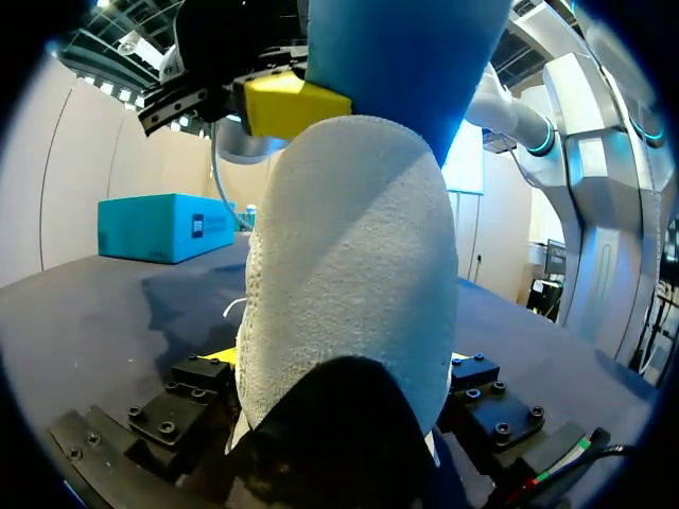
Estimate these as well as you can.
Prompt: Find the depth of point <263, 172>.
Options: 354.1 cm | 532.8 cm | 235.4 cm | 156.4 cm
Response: 235.4 cm

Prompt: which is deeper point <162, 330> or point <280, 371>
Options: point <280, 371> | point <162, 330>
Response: point <162, 330>

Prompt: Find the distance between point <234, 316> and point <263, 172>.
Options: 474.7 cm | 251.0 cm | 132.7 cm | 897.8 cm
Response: 251.0 cm

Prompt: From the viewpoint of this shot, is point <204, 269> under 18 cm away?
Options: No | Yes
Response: No

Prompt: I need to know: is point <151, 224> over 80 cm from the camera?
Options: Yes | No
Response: No

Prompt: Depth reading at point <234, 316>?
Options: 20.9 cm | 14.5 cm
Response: 20.9 cm

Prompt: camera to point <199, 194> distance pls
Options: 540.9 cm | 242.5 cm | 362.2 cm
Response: 242.5 cm

